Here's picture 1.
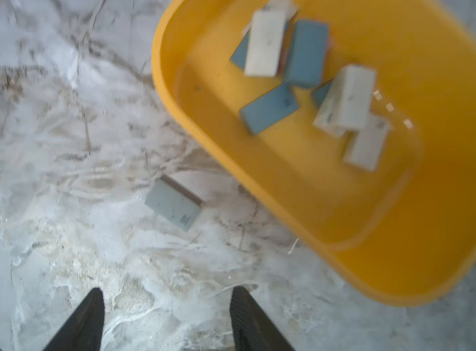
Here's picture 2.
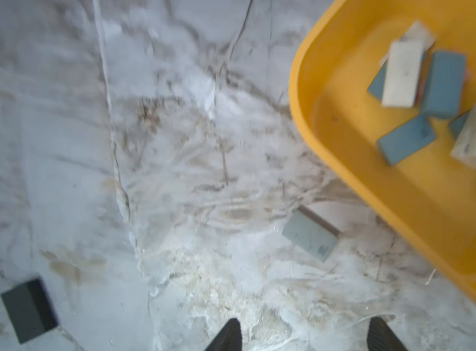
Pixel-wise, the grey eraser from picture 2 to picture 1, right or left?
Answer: left
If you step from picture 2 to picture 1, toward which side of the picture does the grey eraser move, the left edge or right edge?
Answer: left edge
